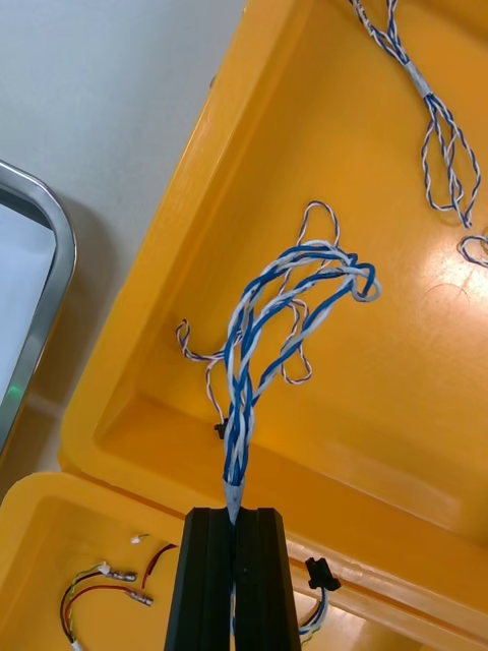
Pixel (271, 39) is 6.5cm above the table.
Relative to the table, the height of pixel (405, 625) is 6.2cm.
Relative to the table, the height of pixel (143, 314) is 6.6cm.
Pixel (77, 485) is 6.7cm above the table.
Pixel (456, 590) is 5.2cm above the table.
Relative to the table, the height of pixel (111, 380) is 6.6cm.
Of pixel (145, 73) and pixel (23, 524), pixel (145, 73) is lower.
